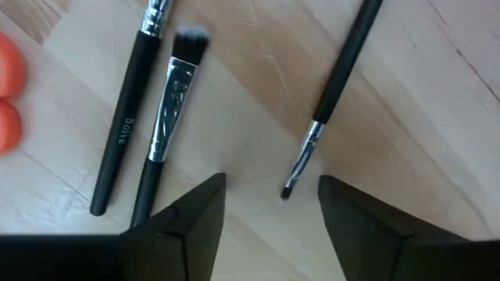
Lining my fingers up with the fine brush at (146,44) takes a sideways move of 49 mm to the left.
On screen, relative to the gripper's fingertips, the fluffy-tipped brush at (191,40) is higher.
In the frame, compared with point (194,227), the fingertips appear higher.
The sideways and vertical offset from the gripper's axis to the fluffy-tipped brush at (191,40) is 33 mm to the left and 58 mm up.
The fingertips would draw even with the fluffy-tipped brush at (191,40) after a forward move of 8 mm.
